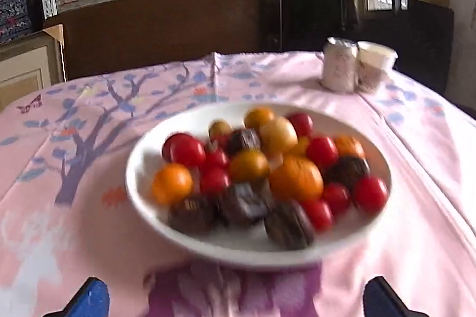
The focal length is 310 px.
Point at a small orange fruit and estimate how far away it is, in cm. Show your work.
Pixel: (170, 186)
Edge pixels: (152, 193), (190, 174)
Span in pixels = √((190 - 152)² + (193 - 174)²) = 42 px
Actual span ≈ 3.8 cm
Depth = focal length × actual span / span in pixels = 310 × 3.8 / 42 = 28.0 cm
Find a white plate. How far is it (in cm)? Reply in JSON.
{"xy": [143, 165], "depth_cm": 29.7}
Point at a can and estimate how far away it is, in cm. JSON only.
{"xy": [340, 74], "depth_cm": 49.9}
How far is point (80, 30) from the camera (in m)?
0.986
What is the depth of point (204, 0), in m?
1.038
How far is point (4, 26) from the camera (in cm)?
91.4
